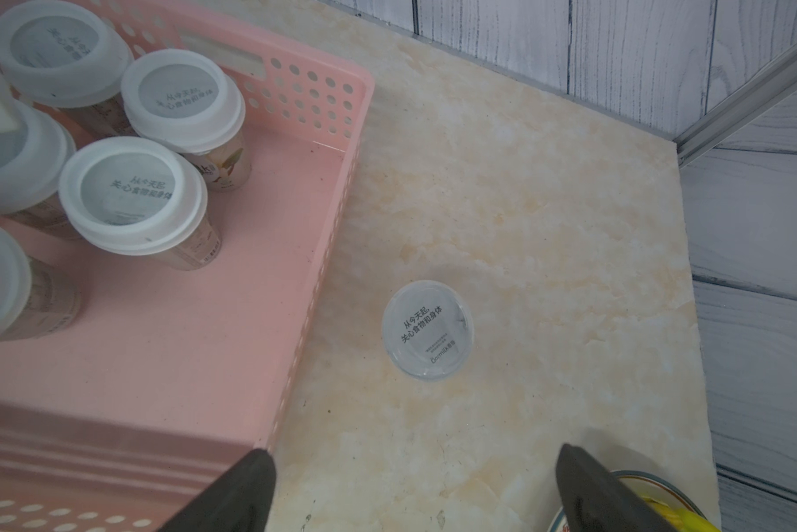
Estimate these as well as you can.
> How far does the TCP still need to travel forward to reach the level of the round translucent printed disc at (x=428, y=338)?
approx. 11.5 cm
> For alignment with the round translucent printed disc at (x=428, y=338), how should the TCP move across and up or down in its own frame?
right: 0.6 cm; down: 4.5 cm
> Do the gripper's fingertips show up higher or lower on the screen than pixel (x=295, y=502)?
higher
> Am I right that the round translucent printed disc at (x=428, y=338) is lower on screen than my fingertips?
no
